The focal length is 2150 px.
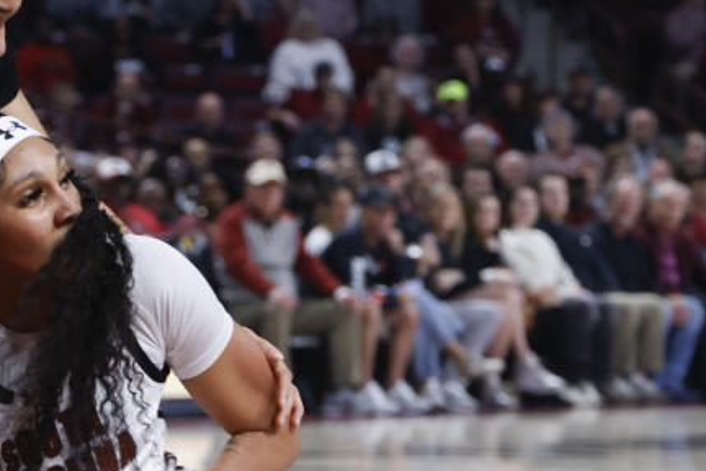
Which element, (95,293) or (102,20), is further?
(102,20)

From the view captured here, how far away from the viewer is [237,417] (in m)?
3.57

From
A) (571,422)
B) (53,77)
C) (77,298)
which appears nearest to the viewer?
(77,298)

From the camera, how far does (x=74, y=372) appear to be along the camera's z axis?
3.31 m

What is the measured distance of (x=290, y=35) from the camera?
17683 mm

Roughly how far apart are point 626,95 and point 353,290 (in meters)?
8.27

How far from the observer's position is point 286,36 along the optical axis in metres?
18.0

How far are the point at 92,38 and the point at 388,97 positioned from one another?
2436 mm

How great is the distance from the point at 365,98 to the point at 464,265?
9.16ft

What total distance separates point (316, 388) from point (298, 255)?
3.30 ft

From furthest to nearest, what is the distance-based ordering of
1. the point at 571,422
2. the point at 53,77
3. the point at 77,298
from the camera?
the point at 53,77 > the point at 571,422 > the point at 77,298

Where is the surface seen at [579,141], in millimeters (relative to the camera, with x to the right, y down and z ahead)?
(1909, -791, 18264)

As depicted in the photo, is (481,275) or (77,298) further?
(481,275)

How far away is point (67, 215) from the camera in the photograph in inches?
134

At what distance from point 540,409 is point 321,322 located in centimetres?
196

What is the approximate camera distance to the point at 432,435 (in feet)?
38.7

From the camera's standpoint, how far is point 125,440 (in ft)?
11.5

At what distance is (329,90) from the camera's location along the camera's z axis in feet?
52.2

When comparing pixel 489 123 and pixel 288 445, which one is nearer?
pixel 288 445

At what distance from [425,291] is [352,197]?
809mm

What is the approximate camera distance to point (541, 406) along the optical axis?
1516cm

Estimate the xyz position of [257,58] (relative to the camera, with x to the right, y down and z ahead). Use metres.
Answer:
(-0.79, -1.47, 17.89)

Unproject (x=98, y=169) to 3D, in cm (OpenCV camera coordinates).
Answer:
(-159, -41, 1347)
